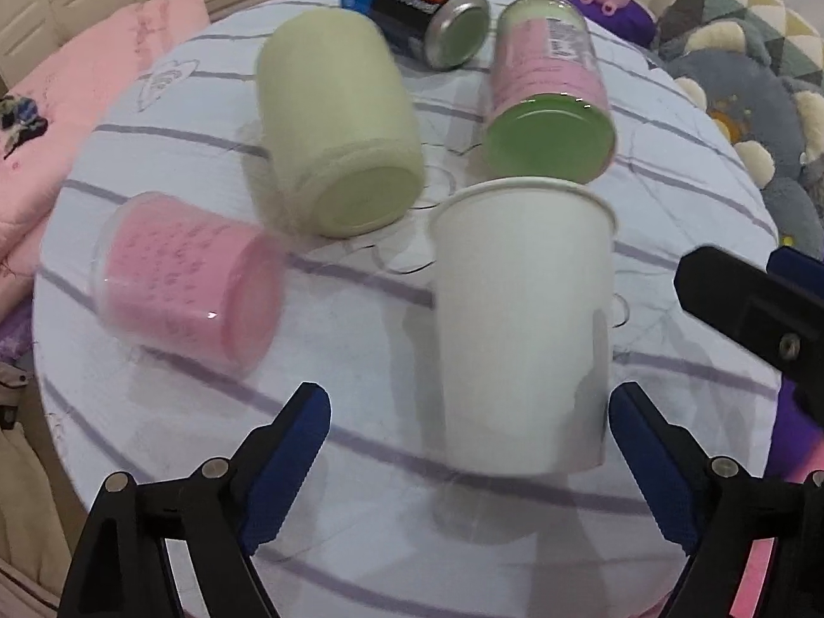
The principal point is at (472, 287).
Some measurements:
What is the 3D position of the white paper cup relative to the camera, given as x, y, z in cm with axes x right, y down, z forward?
(1.6, -0.4, 11.2)
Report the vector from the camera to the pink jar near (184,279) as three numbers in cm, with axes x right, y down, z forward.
(-9.6, 0.0, 10.8)
